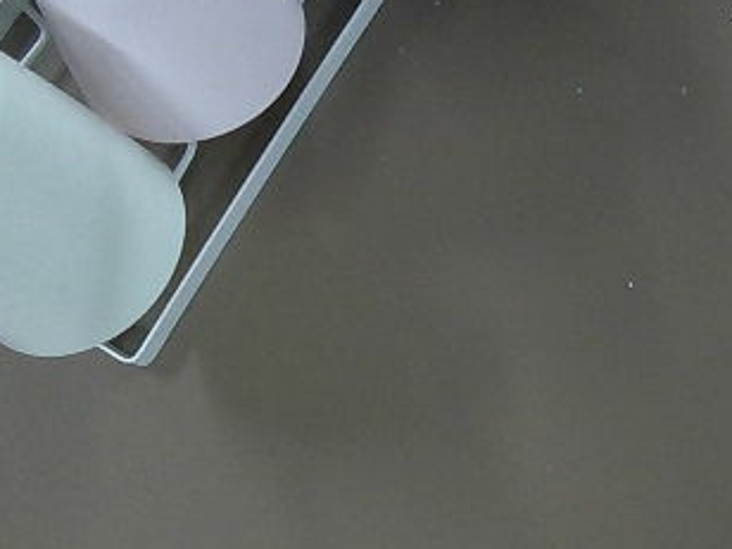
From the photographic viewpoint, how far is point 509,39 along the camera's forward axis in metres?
0.428

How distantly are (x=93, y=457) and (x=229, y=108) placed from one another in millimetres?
160

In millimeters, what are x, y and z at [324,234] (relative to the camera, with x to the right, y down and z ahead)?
(-16, -15, 428)

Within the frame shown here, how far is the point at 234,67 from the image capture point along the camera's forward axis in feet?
1.096

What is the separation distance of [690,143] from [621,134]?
0.026 metres

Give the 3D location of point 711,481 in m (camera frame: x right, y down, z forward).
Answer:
(0.123, 0.074, 0.383)

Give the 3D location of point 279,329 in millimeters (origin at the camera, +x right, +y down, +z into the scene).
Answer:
(-33, 21, 424)

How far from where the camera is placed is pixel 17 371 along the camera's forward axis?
1.448 ft

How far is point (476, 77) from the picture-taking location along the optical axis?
0.427 metres

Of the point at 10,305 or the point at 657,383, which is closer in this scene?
the point at 10,305

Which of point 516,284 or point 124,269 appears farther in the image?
point 516,284

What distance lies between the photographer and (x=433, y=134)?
42.6 centimetres

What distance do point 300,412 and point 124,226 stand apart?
0.122 metres

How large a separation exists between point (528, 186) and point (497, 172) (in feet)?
0.043

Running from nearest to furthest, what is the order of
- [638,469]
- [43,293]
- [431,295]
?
[43,293] < [638,469] < [431,295]

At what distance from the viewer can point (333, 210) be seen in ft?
1.407

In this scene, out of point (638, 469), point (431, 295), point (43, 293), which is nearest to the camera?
point (43, 293)

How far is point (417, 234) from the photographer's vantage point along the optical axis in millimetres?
421

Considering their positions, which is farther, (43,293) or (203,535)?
(203,535)

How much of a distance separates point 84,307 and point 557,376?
170 mm

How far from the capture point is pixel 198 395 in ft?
1.398

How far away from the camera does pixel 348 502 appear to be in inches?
16.06
